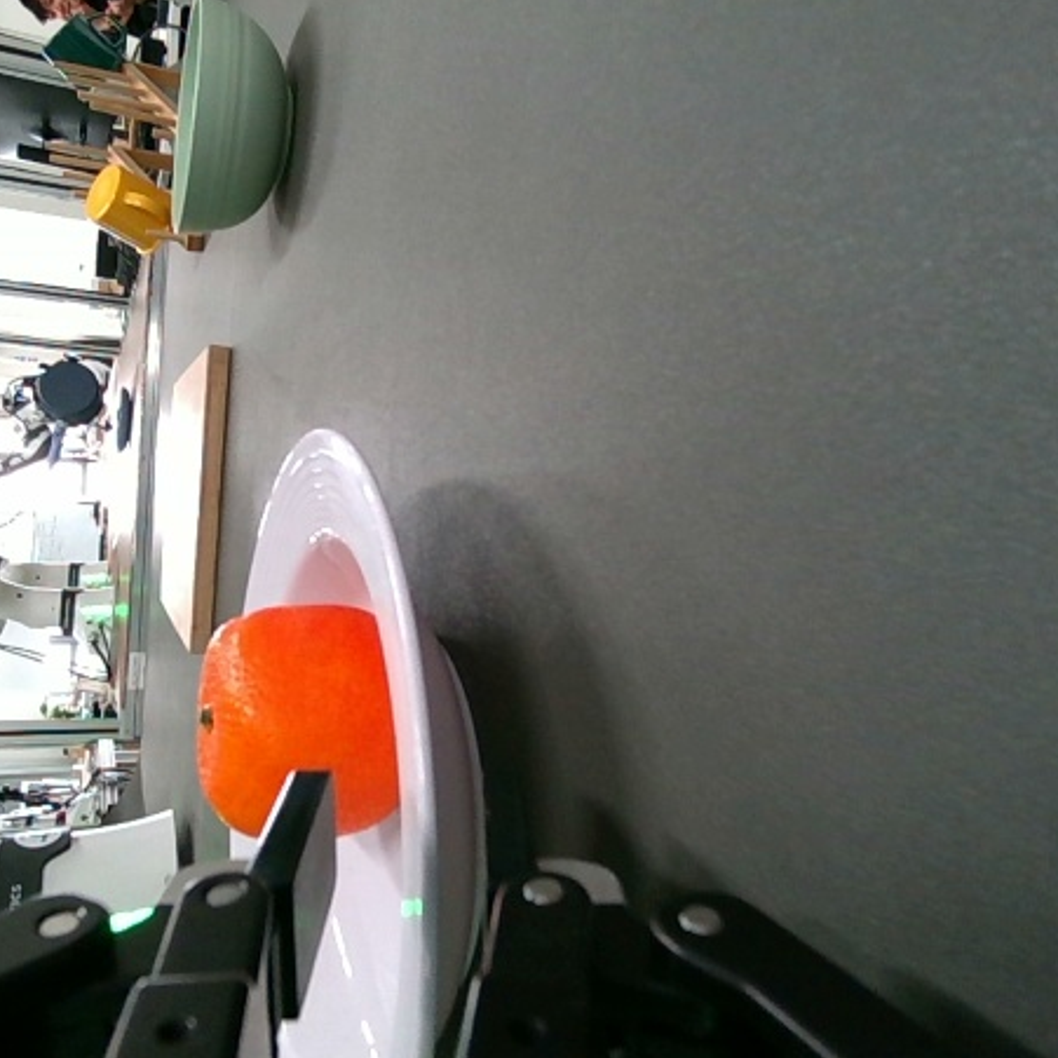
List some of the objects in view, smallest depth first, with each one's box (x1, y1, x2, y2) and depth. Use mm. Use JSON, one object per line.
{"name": "orange fruit", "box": [197, 605, 399, 835], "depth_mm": 225}
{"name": "yellow mug", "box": [87, 164, 171, 253], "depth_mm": 936}

